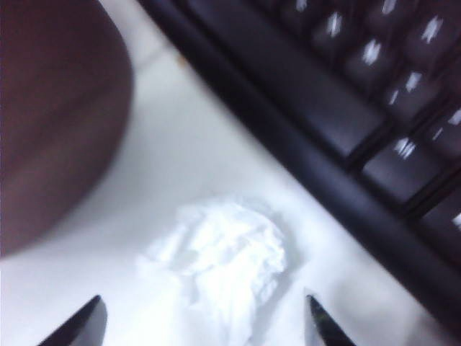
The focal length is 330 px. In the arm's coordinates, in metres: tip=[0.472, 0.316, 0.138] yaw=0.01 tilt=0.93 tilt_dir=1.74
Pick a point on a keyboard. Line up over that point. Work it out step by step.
Keyboard: pixel (346, 86)
Going straight down, the gripper lands at: (232, 299)
Error right in the picture ≈ 0.048 m
Error up in the picture ≈ 0.075 m
Picture right, in the arm's axes = (cos(yaw), sin(yaw)) = (cos(0.01), sin(0.01)) = (1.000, 0.010)
Picture up, in the arm's axes = (-sin(yaw), cos(yaw)) = (-0.010, 1.000)
Move = error right × picture right + error up × picture up = 0.048 × (1.000, 0.010) + 0.075 × (-0.010, 1.000) = (0.047, 0.075) m
New position = tip + move = (0.472, 0.316) + (0.047, 0.075) = (0.519, 0.391) m
Distance to move = √(0.047² + 0.075²) = 0.089 m
Lined up before the move (within 0.02 m)? 0.089 ≥ 0.02, so no
